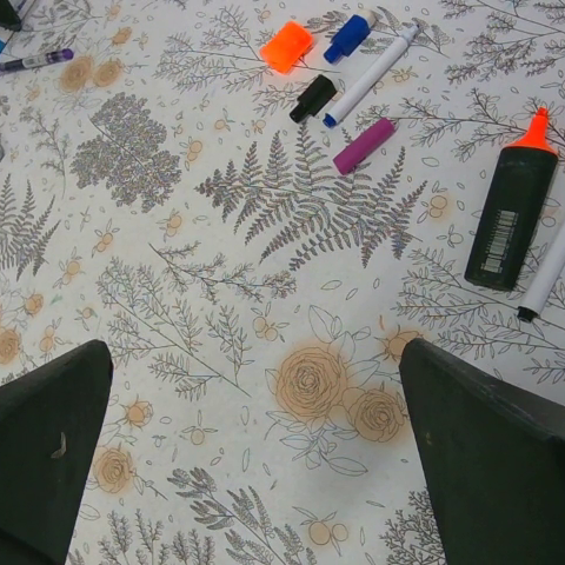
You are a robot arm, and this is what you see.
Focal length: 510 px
<question>For the next grasp on the orange-tipped highlighter at <529, 158>, shift left or shift right?</question>
<answer>right</answer>
